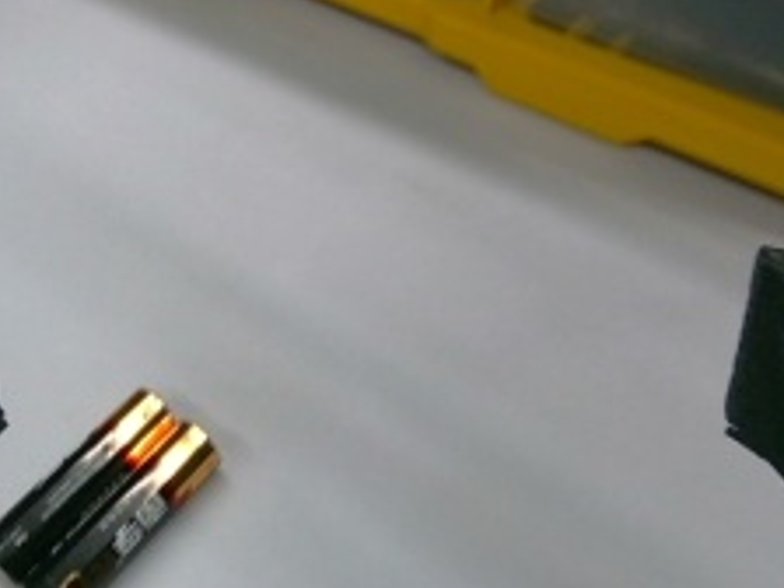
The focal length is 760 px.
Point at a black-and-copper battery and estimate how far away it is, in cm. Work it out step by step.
Location: (92, 512)
Edge pixels: (65, 465), (144, 539)
Size in the image = sqrt((144 - 65)^2 + (539 - 465)^2) = 108 px
True size: about 2.4 cm
Depth = focal length * true size / size in the image = 760 * 2.4 / 108 = 16.9 cm
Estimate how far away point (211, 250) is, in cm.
22.8
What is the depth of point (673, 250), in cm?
22.2
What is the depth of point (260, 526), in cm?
17.2
